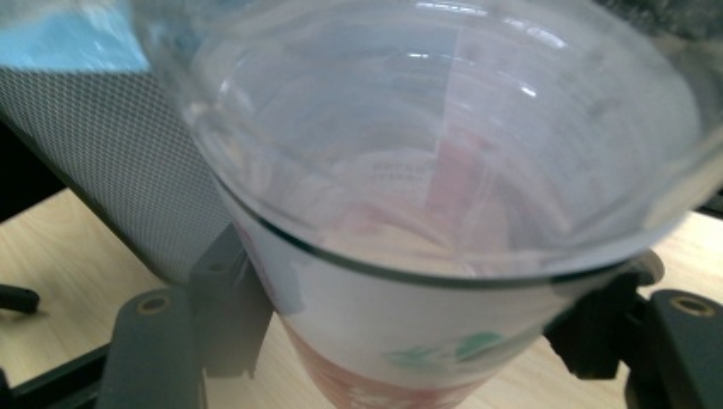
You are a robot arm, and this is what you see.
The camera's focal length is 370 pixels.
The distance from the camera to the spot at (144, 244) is 11.0 in.
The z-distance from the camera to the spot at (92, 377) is 2.5 in.
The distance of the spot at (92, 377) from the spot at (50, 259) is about 16.2 in.
